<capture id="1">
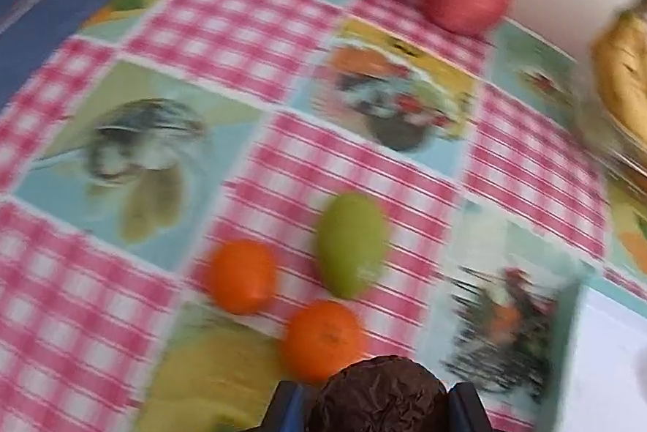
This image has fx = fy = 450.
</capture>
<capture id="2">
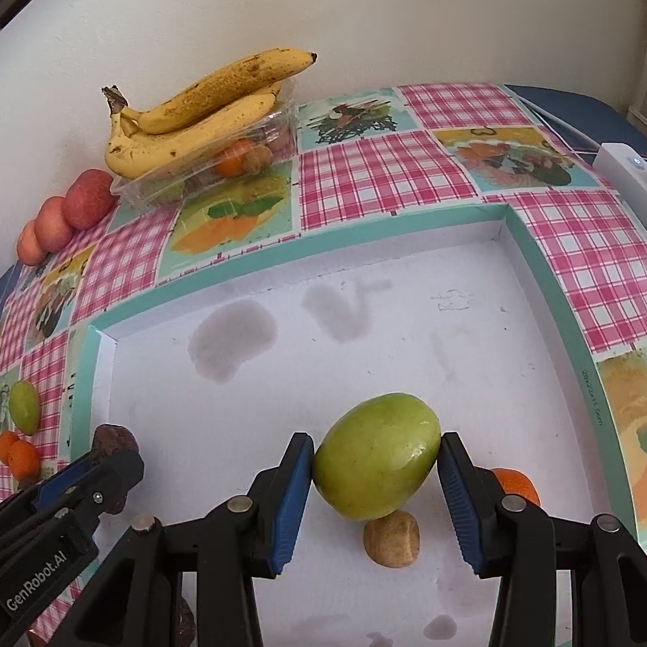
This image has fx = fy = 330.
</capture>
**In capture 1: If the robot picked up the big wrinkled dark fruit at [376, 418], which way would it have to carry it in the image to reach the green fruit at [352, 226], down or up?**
Up.

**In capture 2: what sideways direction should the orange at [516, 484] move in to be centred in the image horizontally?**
Left.

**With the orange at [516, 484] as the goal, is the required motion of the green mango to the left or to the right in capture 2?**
Right.

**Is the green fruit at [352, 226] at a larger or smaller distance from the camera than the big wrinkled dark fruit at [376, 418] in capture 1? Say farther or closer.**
Farther.

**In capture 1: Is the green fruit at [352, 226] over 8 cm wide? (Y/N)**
N.

